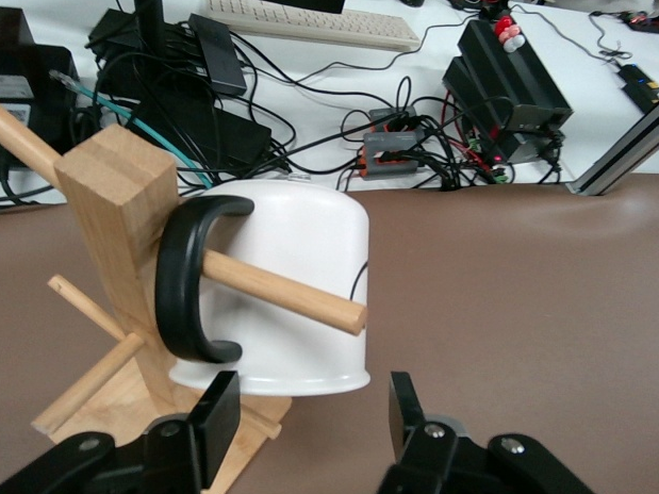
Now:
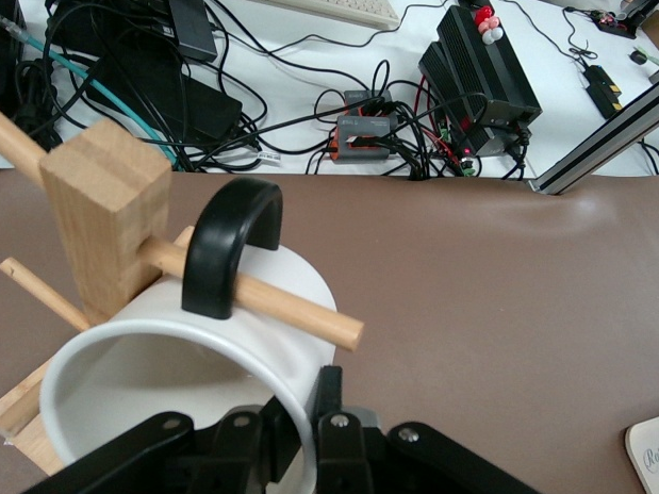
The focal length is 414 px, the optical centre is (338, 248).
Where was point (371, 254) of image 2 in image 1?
[405, 265]
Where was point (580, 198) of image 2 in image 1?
[624, 197]
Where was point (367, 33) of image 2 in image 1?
[389, 56]
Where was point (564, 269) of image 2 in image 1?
[614, 272]
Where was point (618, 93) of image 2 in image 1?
[657, 89]
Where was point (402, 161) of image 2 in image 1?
[432, 173]
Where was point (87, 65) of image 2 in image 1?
[131, 108]
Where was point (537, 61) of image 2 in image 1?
[565, 66]
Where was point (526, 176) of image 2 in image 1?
[563, 179]
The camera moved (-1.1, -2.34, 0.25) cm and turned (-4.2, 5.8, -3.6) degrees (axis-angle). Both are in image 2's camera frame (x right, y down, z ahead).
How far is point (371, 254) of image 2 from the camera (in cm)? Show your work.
Same point in image 1: (405, 265)
Lens distortion: small
With the camera's turn undone = (405, 265) rotated by (4.2, -5.8, 3.6) degrees = (362, 237)
Disparity in y = 237 - 254 = -17 px
Pixels from centre = 237 - 248 = -11 px
Depth = (focal length * move down - pixels from centre * move ahead) / disparity = (414 * (-2.34) - (-11) * 0.25) / (-17) = (-968.76 - (-2.75)) / (-17) = -966.01 / (-17) = 56.8 cm
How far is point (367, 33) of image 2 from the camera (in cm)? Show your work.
Same point in image 1: (389, 56)
Lens distortion: small
With the camera's turn undone = (389, 56) rotated by (4.2, -5.8, 3.6) degrees = (361, 22)
Disparity in y = 22 - 33 = -11 px
Pixels from centre = 22 - 248 = -226 px
Depth = (focal length * move down - pixels from centre * move ahead) / disparity = (414 * (-2.34) - (-226) * 0.25) / (-11) = (-968.76 - (-56.5)) / (-11) = -912.26 / (-11) = 82.9 cm
